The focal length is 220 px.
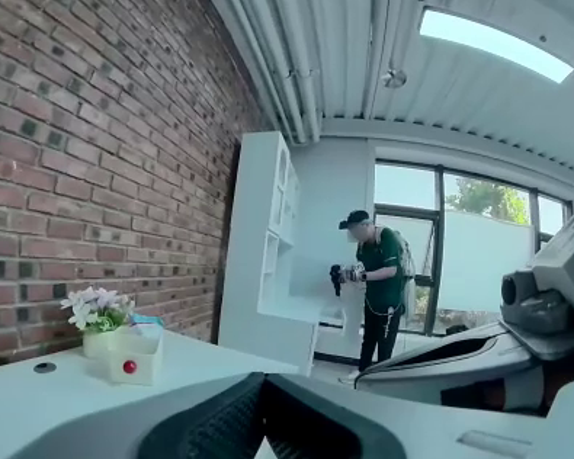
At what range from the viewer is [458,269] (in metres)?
2.446

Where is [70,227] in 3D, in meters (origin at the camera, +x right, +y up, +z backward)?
(-0.589, 0.033, -0.443)

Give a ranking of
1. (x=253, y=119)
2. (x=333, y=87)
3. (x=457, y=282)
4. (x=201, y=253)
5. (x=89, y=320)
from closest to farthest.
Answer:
(x=89, y=320), (x=201, y=253), (x=253, y=119), (x=333, y=87), (x=457, y=282)

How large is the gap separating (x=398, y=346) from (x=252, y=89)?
2.975 metres

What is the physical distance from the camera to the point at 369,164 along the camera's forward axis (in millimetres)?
2512

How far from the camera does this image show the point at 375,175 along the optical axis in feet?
8.987

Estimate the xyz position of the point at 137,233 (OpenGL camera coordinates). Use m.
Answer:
(-0.541, 0.004, -0.695)

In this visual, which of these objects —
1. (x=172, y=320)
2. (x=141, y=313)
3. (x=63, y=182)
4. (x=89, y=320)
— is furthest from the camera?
(x=172, y=320)

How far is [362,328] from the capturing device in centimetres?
220.4

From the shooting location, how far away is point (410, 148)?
245.8cm

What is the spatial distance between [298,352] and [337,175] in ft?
6.485

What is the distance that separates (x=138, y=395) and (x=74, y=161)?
2.076ft

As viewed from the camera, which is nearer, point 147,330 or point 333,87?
point 147,330

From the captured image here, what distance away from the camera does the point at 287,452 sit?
6.7cm

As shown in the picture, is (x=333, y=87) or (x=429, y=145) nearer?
(x=333, y=87)

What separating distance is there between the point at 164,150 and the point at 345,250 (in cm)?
198.9

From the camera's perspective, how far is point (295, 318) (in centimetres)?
119.4

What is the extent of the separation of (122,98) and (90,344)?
2.549 feet

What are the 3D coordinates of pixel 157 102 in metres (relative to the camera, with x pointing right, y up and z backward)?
(-0.487, 0.525, -0.744)

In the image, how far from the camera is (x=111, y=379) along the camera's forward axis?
31.9 cm

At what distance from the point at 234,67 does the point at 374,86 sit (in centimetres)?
136.1

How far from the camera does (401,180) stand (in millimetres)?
2699

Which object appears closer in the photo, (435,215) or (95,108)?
(95,108)
